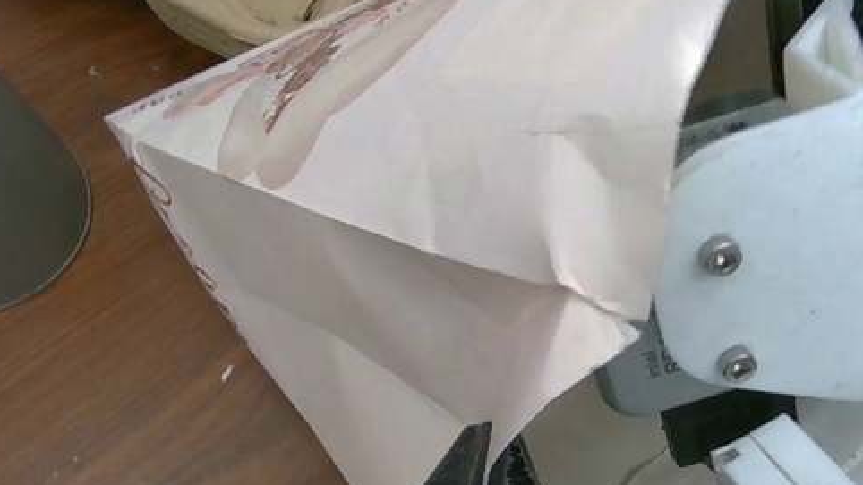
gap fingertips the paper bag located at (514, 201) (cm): 6.3
